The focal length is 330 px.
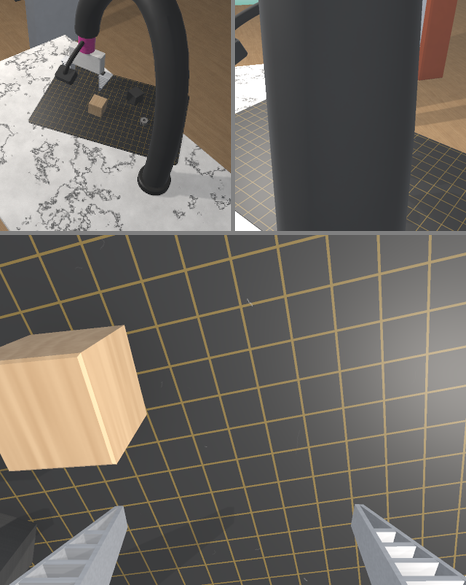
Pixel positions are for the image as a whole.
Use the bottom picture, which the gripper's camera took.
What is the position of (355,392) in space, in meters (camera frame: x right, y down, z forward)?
(0.058, -0.009, 0.157)

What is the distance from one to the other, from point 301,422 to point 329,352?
0.037 metres

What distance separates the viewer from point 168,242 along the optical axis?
0.132m

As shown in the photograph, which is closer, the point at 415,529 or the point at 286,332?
the point at 286,332

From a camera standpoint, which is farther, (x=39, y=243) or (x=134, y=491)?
(x=134, y=491)

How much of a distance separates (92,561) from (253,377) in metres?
0.098

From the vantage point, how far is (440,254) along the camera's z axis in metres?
0.130

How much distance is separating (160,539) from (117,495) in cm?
4.0

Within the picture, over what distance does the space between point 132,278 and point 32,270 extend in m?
0.042

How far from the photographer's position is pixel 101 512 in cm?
19.9

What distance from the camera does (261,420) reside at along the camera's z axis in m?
0.166

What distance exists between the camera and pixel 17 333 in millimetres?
151

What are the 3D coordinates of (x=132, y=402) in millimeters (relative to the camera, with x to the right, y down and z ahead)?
(-45, -3, 148)

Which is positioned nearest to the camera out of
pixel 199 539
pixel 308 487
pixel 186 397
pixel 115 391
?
pixel 115 391

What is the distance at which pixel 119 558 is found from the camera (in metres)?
0.216

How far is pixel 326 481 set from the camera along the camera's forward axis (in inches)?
7.14

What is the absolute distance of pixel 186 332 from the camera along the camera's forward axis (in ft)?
0.485

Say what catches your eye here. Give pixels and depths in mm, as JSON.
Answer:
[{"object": "cube", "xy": [68, 399], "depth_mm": 115}]
